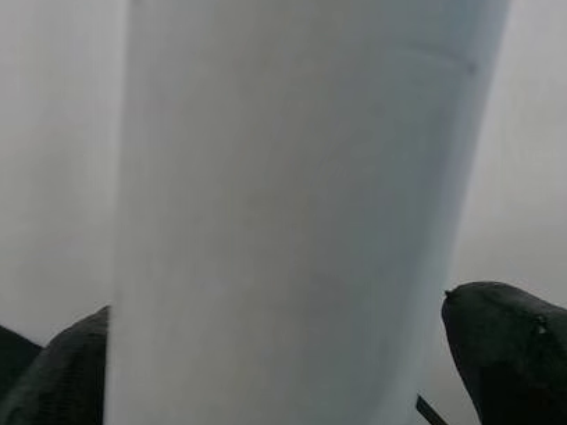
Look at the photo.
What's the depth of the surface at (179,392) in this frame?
It's about 6.1 cm away.
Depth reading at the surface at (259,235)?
Looks like 5.7 cm.
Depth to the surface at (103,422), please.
The surface at (103,422) sits about 5.9 cm away.
